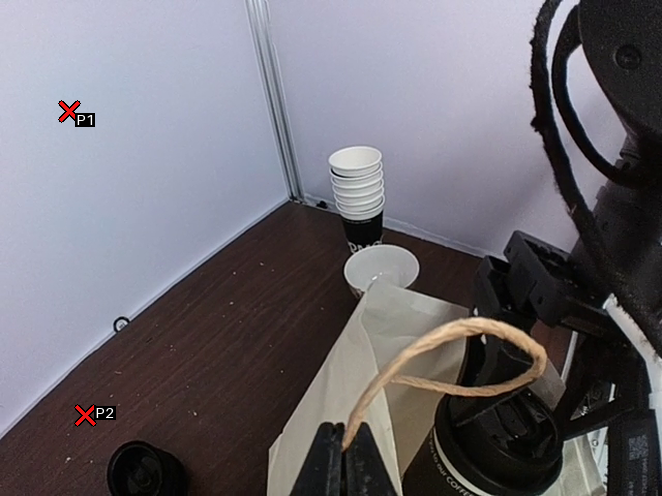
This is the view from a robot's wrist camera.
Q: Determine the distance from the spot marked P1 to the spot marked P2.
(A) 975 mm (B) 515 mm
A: (B) 515 mm
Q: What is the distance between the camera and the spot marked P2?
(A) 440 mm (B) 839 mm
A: (A) 440 mm
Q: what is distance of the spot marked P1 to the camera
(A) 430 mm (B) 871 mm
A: (A) 430 mm
